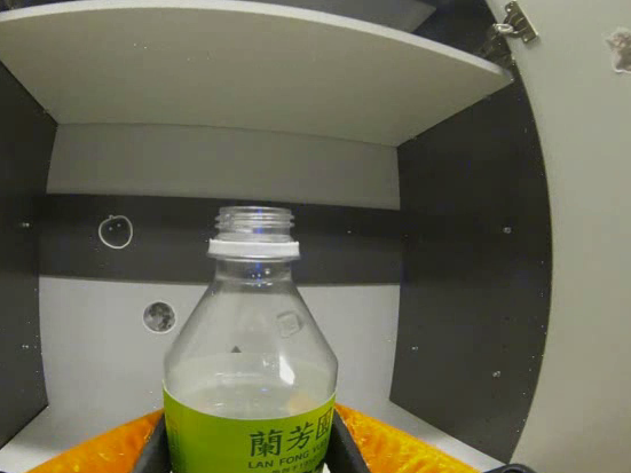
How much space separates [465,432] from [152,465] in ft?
1.206

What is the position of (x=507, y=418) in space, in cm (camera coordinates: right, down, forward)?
(19.6, 19.2, 27.8)

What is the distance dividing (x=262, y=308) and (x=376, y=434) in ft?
0.228

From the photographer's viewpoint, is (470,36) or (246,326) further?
(470,36)

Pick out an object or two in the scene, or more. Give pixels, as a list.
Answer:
- clear bottle (249, 368)

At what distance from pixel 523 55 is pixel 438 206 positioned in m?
0.234

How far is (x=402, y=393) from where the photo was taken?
464 mm

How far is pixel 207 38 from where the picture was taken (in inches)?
9.89

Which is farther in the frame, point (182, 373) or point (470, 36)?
point (470, 36)

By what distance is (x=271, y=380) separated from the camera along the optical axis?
9.8 centimetres

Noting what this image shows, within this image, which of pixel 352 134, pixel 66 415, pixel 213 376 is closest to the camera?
pixel 213 376

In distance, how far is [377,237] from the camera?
0.498 meters

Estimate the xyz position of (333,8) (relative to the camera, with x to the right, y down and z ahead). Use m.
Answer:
(0.039, -0.331, 0.386)

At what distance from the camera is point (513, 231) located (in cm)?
31.6

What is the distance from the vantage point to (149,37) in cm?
23.5

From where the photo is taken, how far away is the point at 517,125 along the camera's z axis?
0.999 ft

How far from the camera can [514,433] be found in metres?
0.262

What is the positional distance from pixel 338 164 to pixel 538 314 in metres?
0.331
